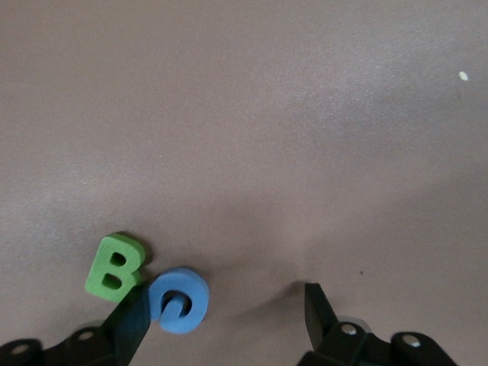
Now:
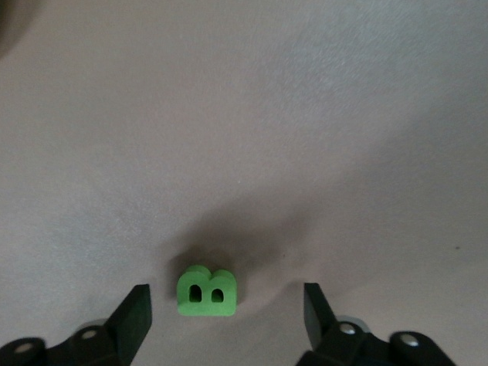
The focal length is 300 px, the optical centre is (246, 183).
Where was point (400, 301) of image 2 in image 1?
[295, 315]
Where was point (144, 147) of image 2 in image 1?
[73, 97]
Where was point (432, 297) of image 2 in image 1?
hidden
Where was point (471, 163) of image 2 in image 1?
[390, 191]
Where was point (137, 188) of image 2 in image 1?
[55, 137]
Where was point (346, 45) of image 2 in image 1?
[295, 46]
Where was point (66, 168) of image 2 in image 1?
out of view
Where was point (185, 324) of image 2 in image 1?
[72, 291]
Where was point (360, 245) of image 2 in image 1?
[267, 247]
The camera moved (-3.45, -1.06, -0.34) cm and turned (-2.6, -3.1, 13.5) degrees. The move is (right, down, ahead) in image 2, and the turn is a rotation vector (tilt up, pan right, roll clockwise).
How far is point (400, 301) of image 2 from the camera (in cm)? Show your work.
In image 1: (295, 315)
Lens distortion: small
Without the rotation = (295, 315) rotated by (2.6, 3.1, -13.5) degrees = (339, 284)
Parallax in x = 339 − 400 = -61 px
Pixels from centre = 339 − 246 = 93 px
Depth = (focal length × move right − pixels from centre × move ahead) / parallax = (300 × (-3.45) − 93 × (-0.34)) / (-61) = (-1035 − (-31.62)) / (-61) = -1003.38 / (-61) = 16.4 cm
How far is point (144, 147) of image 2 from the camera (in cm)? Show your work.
In image 1: (73, 97)
Lens distortion: small
Without the rotation = (73, 97) rotated by (2.6, 3.1, -13.5) degrees = (76, 125)
Parallax in x = 76 − 144 = -68 px
Pixels from centre = 76 − 246 = -170 px
Depth = (focal length × move right − pixels from centre × move ahead) / parallax = (300 × (-3.45) − (-170) × (-0.34)) / (-68) = (-1035 − 57.8) / (-68) = -1092.8 / (-68) = 16.1 cm
